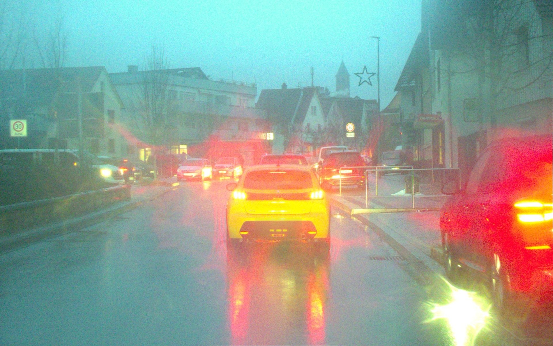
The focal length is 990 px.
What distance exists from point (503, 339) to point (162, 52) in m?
47.7

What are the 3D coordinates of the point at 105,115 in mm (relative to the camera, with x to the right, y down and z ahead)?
(-6547, -2074, 38236)

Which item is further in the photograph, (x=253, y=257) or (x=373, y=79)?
(x=373, y=79)

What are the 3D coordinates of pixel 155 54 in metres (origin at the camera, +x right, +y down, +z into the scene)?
(-6.62, -6.33, 54.76)

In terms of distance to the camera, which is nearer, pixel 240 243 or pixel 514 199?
pixel 514 199

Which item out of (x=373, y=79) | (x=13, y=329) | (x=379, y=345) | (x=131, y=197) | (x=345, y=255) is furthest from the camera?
(x=373, y=79)

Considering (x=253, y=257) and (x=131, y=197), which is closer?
(x=253, y=257)

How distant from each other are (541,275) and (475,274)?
3460 mm

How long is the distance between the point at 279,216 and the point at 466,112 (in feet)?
81.0

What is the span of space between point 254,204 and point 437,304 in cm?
553

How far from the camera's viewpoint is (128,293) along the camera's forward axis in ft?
36.3

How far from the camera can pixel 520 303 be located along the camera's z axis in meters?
8.81

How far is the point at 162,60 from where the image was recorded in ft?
179

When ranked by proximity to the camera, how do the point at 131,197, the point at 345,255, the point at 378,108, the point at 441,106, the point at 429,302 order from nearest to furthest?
1. the point at 429,302
2. the point at 345,255
3. the point at 131,197
4. the point at 441,106
5. the point at 378,108

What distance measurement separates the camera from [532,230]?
8471 millimetres

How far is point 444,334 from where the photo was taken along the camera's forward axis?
8.65 m

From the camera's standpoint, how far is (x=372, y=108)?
68500mm

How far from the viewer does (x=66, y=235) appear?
19876mm

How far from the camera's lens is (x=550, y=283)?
832 centimetres

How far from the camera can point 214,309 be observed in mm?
9831

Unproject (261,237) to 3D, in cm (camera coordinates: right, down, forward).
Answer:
(-21, 105, 1533)

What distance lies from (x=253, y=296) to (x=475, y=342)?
747 centimetres

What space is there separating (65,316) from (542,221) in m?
4.52
